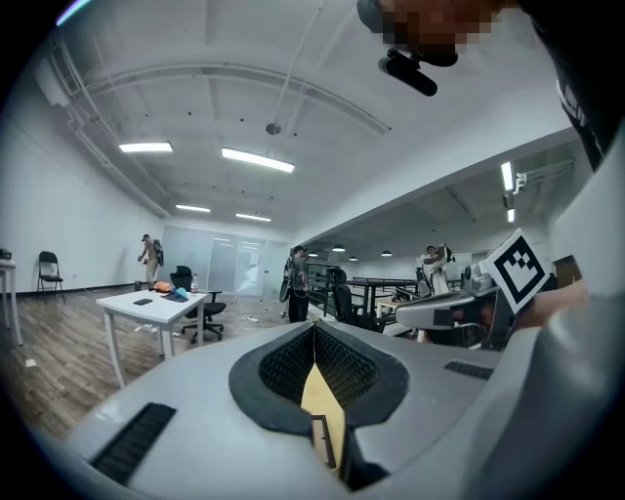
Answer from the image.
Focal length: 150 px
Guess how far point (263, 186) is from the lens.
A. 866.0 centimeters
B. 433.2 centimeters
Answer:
B
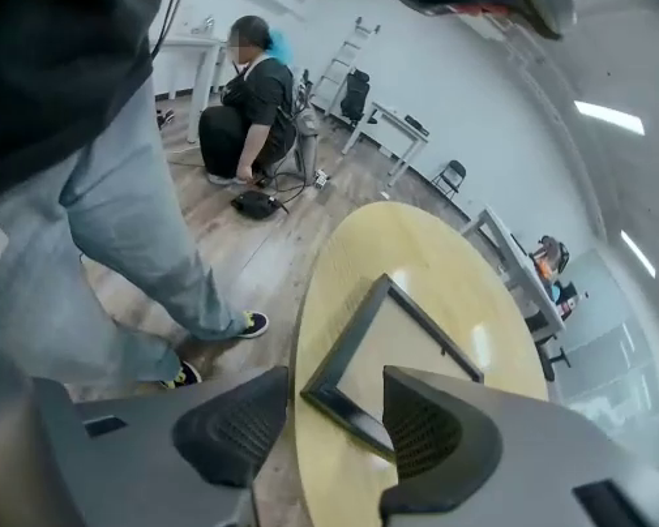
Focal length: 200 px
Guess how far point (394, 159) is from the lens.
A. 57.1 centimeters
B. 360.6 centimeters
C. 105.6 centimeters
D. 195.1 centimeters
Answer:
B
